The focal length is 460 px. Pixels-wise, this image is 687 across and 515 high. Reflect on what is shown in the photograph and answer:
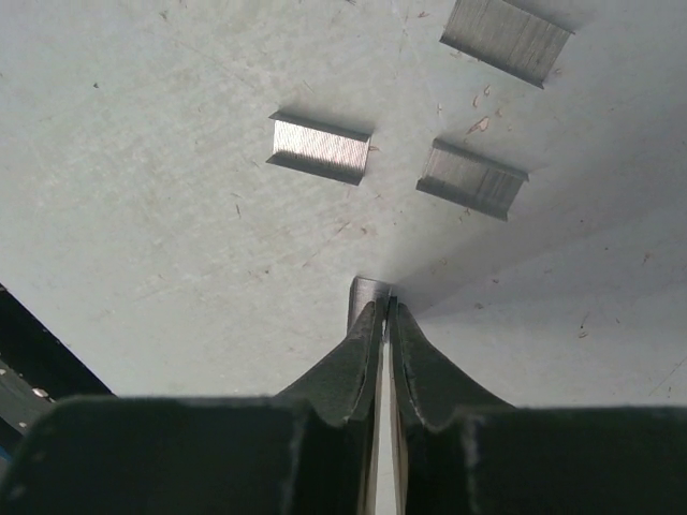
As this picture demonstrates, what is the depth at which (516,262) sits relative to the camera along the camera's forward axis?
130 mm

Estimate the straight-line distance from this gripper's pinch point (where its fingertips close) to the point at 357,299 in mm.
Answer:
10

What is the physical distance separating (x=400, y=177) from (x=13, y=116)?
117 mm

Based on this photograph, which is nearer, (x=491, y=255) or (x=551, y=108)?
(x=551, y=108)

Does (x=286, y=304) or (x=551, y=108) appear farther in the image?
(x=286, y=304)

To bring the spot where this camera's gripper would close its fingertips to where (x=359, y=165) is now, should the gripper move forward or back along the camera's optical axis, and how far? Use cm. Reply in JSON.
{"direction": "back", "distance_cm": 2.2}

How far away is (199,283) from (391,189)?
0.256 feet

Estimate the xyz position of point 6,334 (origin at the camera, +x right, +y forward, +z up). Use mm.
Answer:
(-143, 212, -33)

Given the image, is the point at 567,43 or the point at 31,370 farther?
the point at 31,370

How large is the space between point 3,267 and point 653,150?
22.0cm

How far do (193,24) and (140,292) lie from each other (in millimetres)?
98

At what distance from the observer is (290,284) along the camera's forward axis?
15.6 cm

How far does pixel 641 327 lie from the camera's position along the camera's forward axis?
131 mm

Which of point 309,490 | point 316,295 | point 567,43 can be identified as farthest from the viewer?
point 316,295

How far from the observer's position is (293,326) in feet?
0.543

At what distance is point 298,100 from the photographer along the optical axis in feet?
0.399

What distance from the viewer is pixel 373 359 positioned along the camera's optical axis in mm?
96

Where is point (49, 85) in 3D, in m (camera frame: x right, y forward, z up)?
(-0.082, 0.138, 0.048)

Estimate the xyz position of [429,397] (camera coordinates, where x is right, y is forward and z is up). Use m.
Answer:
(0.014, 0.074, -0.023)

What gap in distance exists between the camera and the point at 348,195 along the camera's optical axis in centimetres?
13.3

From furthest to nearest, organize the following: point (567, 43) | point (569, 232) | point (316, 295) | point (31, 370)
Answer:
point (31, 370) → point (316, 295) → point (569, 232) → point (567, 43)

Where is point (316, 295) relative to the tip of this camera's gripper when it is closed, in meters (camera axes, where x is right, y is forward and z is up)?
(-0.022, 0.007, 0.004)

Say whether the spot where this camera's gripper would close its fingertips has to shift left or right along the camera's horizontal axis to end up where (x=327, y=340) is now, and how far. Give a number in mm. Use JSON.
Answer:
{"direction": "left", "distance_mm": 19}

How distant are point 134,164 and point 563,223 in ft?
0.413

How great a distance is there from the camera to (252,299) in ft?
0.537

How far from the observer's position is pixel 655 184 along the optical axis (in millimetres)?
109

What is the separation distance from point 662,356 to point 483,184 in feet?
0.269
